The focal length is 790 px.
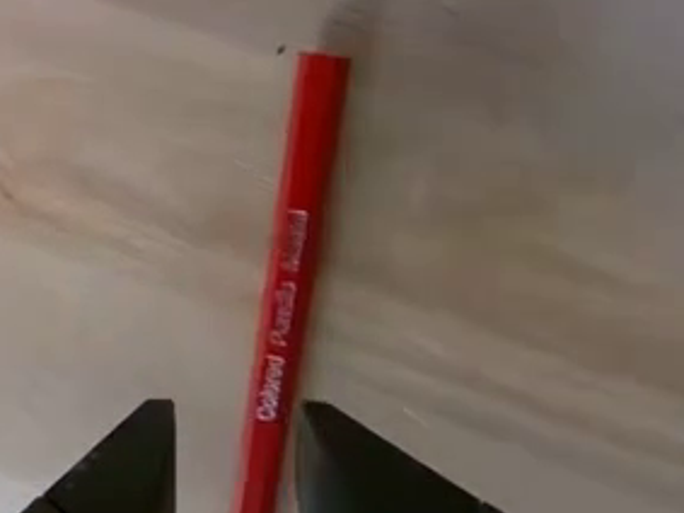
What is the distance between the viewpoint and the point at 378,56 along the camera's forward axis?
4.59 inches

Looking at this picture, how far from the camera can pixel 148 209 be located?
12.5cm

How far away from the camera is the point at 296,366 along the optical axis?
5.06 inches

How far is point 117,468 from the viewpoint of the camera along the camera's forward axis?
7.7 cm

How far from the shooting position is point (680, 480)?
126 millimetres

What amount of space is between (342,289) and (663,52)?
53 millimetres

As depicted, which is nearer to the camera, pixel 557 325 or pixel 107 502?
pixel 107 502

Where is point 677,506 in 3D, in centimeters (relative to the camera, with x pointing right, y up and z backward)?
(4.9, -3.8, -12.7)

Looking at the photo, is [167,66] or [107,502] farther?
[167,66]

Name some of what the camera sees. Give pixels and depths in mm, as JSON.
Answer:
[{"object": "wooden table", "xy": [656, 151], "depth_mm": 116}, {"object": "red pencil", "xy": [271, 369], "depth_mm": 127}]

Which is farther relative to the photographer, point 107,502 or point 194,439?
point 194,439

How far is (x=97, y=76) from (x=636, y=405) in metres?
0.095

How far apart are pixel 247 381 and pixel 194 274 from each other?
20 mm

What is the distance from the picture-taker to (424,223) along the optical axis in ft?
0.398

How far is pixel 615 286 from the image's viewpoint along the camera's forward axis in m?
0.121

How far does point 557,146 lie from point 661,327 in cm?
3.0

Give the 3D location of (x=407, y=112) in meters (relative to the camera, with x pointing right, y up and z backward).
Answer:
(0.009, 0.020, -0.118)

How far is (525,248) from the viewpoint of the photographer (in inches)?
4.75
